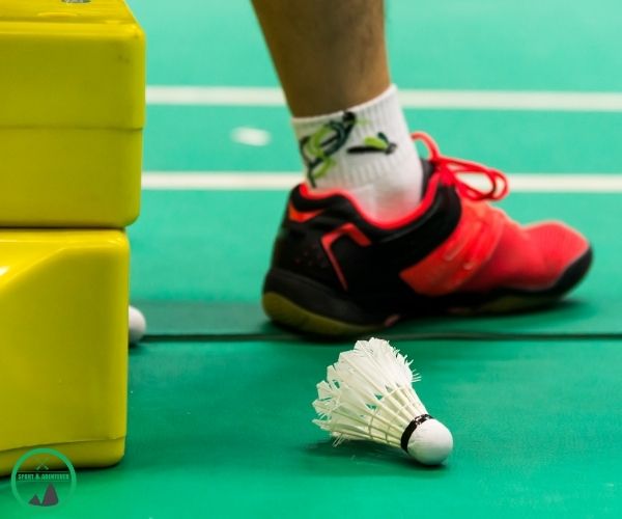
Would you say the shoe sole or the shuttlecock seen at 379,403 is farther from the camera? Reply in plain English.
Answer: Between the shuttlecock seen at 379,403 and the shoe sole, the one that lies farther from the camera is the shoe sole.
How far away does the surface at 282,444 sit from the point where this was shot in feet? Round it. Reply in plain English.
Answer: Relative to the camera, the surface at 282,444 sits at a depth of 5 ft.
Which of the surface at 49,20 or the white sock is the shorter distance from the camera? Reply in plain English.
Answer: Looking at the surface at 49,20 and the white sock, the camera sits closer to the surface at 49,20.
